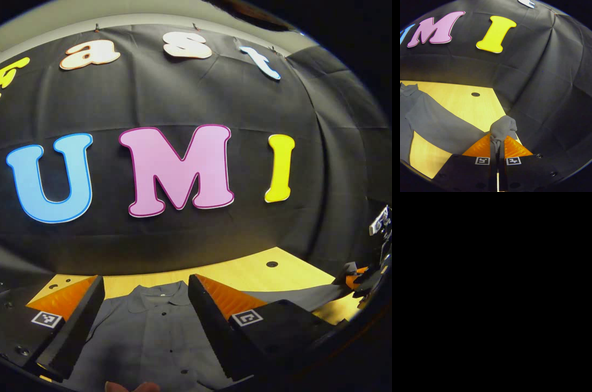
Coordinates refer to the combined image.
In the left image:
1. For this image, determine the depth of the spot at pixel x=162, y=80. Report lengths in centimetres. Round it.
roughly 44 cm
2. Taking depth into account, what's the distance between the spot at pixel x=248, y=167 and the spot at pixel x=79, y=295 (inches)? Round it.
roughly 24 in
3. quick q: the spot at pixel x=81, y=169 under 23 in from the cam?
yep
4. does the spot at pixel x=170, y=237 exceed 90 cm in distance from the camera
nope
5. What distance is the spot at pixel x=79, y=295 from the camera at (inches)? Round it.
roughly 3 in
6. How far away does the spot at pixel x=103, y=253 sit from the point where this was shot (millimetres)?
roughly 535 mm
